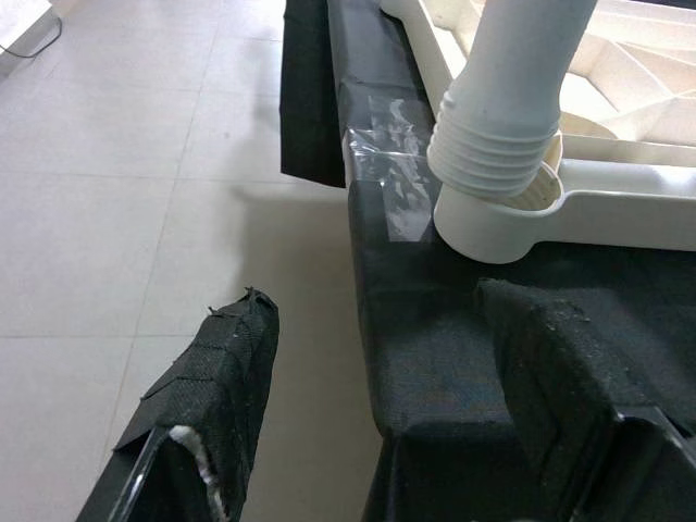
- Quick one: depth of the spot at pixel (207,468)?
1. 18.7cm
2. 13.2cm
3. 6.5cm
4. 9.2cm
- 3
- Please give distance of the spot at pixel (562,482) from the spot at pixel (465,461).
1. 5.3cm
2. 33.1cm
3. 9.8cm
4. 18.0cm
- 3
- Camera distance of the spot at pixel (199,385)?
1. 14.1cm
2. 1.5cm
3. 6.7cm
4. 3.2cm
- 3
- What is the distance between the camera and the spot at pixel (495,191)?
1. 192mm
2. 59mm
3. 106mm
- 1
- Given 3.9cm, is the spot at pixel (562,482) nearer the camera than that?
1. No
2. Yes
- 1
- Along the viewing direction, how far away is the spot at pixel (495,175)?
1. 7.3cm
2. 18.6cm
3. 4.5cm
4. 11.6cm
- 2
